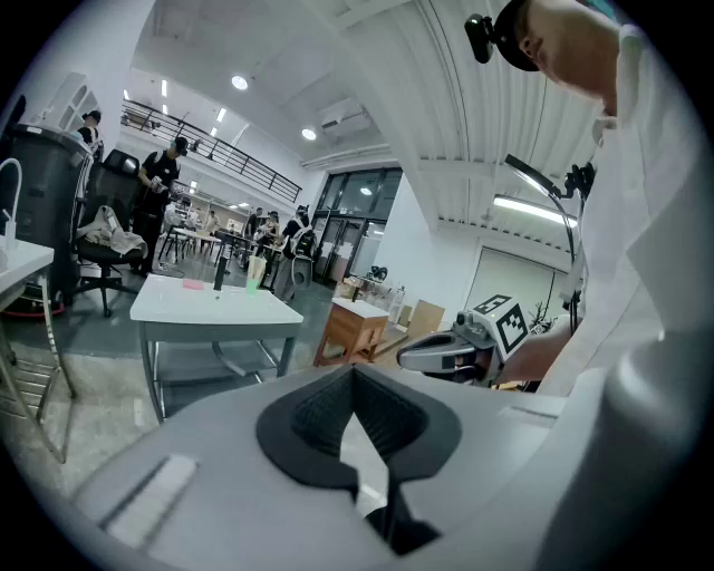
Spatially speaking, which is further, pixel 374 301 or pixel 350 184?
pixel 350 184

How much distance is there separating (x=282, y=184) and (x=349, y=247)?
156.08 inches

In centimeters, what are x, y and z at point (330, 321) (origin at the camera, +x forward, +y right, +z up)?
(167.2, -23.9, -39.2)

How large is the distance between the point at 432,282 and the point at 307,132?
597.9cm

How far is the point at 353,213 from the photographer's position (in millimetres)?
5342

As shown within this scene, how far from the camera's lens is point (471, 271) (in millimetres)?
3206

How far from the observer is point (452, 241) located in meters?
3.465

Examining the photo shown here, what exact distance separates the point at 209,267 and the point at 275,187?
467.1 centimetres

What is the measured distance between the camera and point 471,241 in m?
3.247

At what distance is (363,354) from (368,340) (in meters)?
0.300

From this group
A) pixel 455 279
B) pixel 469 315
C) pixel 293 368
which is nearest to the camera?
pixel 469 315

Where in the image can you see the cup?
(256, 274)

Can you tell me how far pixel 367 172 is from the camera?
17.657ft

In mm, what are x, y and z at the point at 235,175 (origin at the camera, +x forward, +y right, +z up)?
(4436, -4021, 3673)

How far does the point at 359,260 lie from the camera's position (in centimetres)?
507.4

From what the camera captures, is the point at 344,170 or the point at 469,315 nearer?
the point at 469,315

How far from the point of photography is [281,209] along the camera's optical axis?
6.187 m

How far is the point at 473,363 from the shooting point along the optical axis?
0.194 m
